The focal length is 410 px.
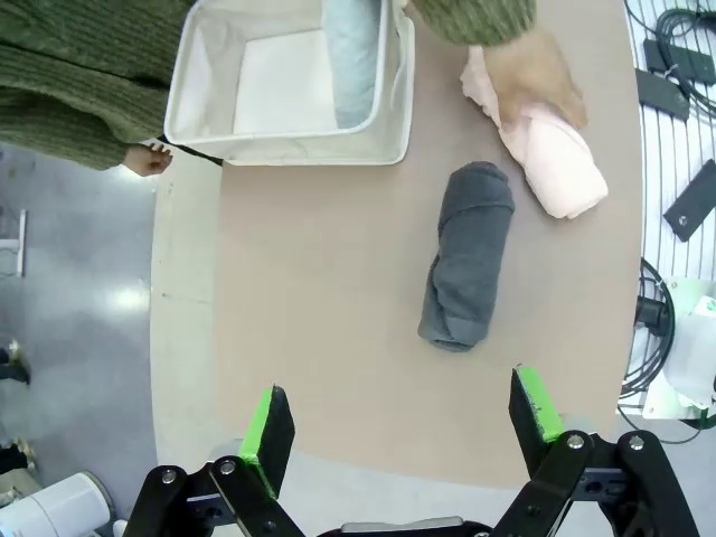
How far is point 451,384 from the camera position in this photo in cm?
50.0

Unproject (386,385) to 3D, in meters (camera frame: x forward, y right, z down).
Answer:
(0.526, 0.041, 0.150)

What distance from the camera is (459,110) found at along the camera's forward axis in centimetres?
48.1

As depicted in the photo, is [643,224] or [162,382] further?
[162,382]

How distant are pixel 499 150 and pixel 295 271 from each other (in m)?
0.32

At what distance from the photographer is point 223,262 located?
0.60m

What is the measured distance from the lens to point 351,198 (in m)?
0.53

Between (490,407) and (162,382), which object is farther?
(162,382)

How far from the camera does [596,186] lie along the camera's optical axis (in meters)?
0.37

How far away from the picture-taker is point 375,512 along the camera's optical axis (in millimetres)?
1466

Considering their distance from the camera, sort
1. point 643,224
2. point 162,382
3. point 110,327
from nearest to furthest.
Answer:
point 643,224 < point 162,382 < point 110,327

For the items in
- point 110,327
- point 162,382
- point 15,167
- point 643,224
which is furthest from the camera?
point 15,167

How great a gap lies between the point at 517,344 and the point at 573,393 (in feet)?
0.34

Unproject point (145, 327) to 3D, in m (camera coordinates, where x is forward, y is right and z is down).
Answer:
(1.810, -1.032, 0.270)

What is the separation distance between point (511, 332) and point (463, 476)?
21.1 cm

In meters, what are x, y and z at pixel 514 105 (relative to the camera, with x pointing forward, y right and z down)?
(0.383, 0.168, -0.177)

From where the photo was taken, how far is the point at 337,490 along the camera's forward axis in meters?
1.51

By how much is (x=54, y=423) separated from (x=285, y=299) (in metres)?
2.82

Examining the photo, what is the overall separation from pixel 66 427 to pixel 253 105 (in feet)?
9.00

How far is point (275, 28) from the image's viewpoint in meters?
0.53

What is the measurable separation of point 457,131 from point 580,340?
0.30m

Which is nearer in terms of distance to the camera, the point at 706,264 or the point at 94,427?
the point at 706,264

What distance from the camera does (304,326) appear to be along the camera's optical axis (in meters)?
0.56
